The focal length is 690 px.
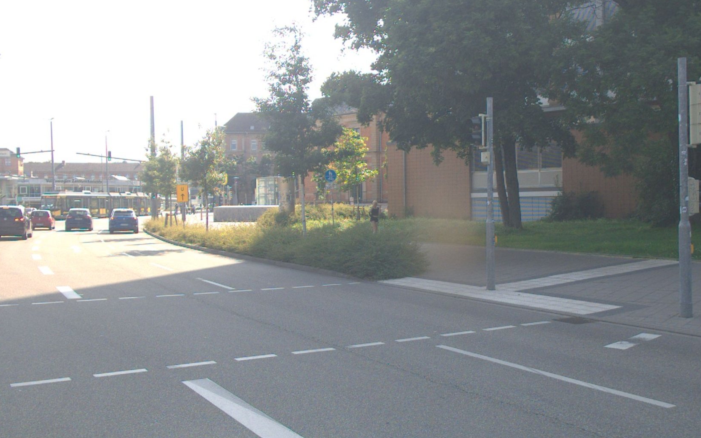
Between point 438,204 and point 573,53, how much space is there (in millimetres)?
23231

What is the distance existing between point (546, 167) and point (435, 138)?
12542mm

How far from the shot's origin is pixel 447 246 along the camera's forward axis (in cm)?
2270

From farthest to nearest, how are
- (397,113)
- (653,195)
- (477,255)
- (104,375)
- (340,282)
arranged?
(653,195) > (397,113) > (477,255) > (340,282) > (104,375)

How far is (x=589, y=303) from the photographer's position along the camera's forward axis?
11031mm

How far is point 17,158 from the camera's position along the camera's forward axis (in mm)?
55894

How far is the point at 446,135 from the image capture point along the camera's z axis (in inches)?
993

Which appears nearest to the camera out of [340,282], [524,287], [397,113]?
[524,287]

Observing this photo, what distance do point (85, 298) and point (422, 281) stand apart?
21.8ft

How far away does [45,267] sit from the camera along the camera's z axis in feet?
64.3

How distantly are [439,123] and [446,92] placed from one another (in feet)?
18.3

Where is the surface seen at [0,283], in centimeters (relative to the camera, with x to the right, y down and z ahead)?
(-765, 134, 1529)

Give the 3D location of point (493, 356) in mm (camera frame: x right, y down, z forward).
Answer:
(1546, 1424, 7401)

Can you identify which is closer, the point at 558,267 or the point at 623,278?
the point at 623,278

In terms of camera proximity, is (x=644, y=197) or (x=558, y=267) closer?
(x=558, y=267)

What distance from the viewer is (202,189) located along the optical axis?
31.5 metres

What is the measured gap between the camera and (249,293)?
13.3 m

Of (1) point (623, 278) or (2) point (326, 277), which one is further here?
(2) point (326, 277)

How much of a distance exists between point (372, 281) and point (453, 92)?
28.9 ft

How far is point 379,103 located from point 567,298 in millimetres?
13871

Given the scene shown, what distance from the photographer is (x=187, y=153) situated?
30.5m

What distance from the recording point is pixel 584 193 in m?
34.1

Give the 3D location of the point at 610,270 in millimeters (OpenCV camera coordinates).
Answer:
(5582, 1064, 14619)
